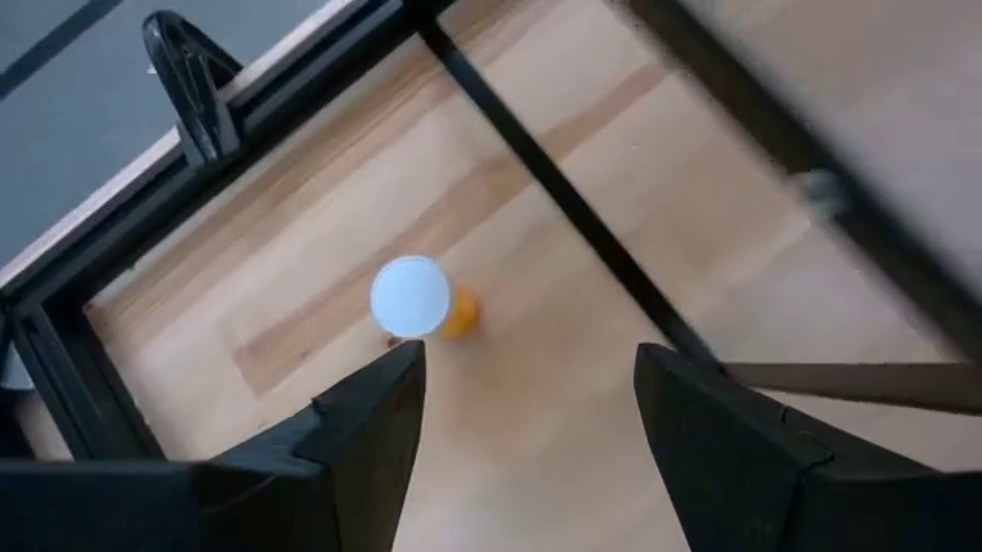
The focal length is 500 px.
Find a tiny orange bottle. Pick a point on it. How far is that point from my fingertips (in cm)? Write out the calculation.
Where the fingertips would meet: at (540, 366), depth ≈ 11.0 cm
Tiny orange bottle: at (416, 301), depth ≈ 15.6 cm
Ahead = object depth − fingertip depth = 15.6 − 11.0 = 4.6 cm
Right of the fingertips ≈ -3.4 cm
Down from the fingertips ≈ -1.2 cm
Distance = √(ahead² + right² + down²) = √(4.6² + (-3.4)² + (-1.2)²) = 5.8 cm
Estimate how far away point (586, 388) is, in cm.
21.1
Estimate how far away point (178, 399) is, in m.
0.232
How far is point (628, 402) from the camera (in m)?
0.208
